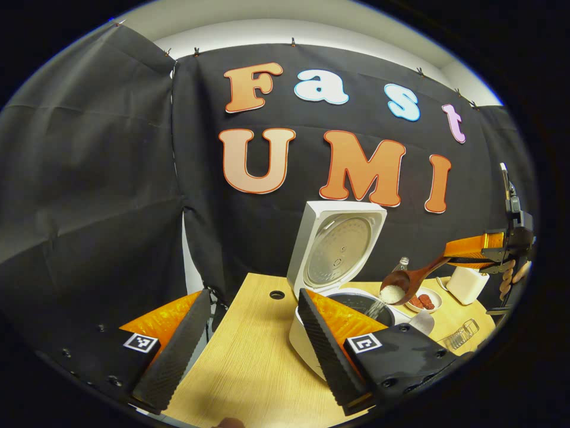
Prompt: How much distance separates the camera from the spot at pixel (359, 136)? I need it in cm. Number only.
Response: 69.2

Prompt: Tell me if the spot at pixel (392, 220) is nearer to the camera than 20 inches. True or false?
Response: false

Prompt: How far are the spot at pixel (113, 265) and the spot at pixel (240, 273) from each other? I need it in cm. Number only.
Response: 71.7

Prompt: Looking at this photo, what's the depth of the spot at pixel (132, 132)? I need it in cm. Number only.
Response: 49.5

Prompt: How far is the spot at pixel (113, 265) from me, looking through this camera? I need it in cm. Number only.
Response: 41.5

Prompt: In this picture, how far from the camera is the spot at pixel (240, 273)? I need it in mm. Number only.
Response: 1030

